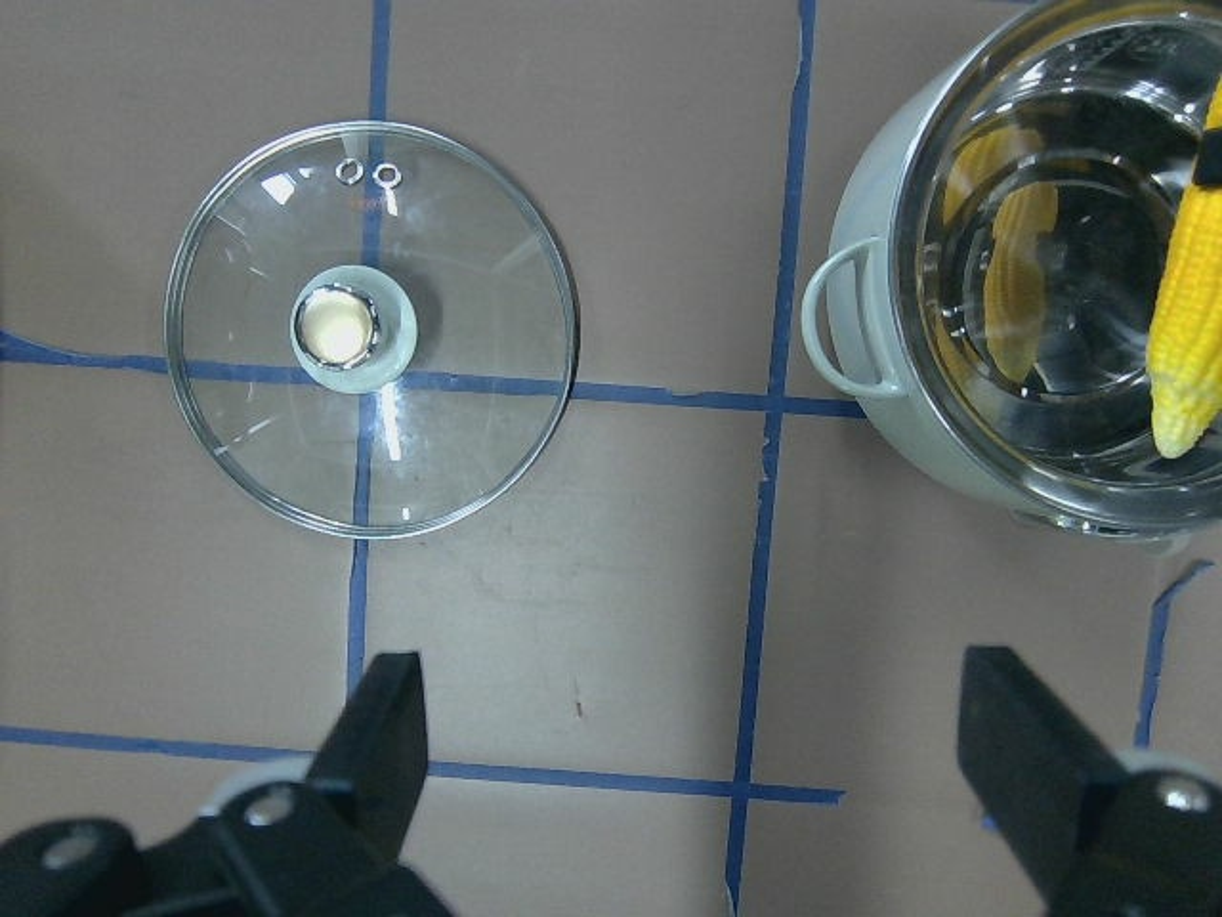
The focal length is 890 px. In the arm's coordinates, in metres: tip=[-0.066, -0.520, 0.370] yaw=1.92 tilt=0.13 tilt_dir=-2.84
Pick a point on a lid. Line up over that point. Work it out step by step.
Lid: at (340, 329)
Spot straight below the gripper: (657, 475)
Offset right in the image ~ -0.161 m
Offset up in the image ~ 0.083 m
Image right, in the arm's axes = (cos(yaw), sin(yaw)) = (cos(1.92), sin(1.92)) = (-0.342, 0.940)
Image up, in the arm's axes = (-sin(yaw), cos(yaw)) = (-0.940, -0.342)
Move = offset right * image right + offset up * image up = -0.161 * (-0.342, 0.940) + 0.083 * (-0.940, -0.342) = (-0.023, -0.180) m
Goal = tip + move = (-0.066, -0.520) + (-0.023, -0.180) = (-0.089, -0.700) m
Distance to move = sqrt((-0.023)**2 + (-0.180)**2) = 0.181 m
Already lined up (within 0.02 m)? 0.181 >= 0.02, so no
